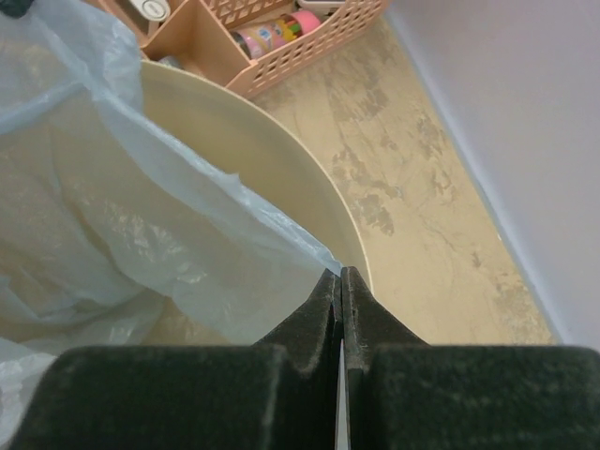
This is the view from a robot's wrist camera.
<question>Depth estimate for the point at [214, 39], please. Tell me briefly.</question>
<answer>Along the camera's viewing axis, the point at [214, 39] is 42.4 cm out.</answer>
<question>Depth estimate for the point at [264, 226], please. Tell me briefly.</question>
<answer>Along the camera's viewing axis, the point at [264, 226] is 15.5 cm out.</answer>
<question>Depth estimate for the point at [220, 403], please. Tell me briefly.</question>
<answer>Along the camera's viewing axis, the point at [220, 403] is 3.1 cm out.</answer>
<question>Depth estimate for the point at [148, 377], please. Tell me briefly.</question>
<answer>Along the camera's viewing axis, the point at [148, 377] is 3.3 cm out.</answer>
<question>Depth estimate for the point at [367, 340], please. Tell me briefly.</question>
<answer>Along the camera's viewing axis, the point at [367, 340] is 7.8 cm out.</answer>
